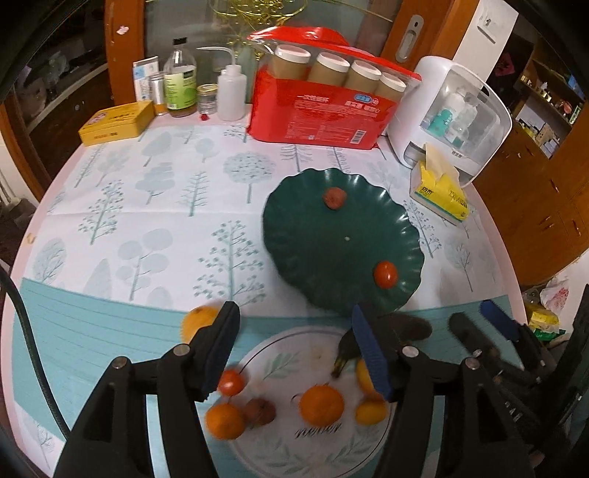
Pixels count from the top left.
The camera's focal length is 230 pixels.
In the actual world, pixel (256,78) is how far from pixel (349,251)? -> 31.1 cm
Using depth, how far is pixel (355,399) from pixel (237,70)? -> 57.7 cm
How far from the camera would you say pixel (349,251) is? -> 30.3 cm
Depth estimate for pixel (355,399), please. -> 21.2 cm
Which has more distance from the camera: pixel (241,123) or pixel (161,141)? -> Pixel (241,123)
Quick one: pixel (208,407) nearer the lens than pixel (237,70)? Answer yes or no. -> Yes
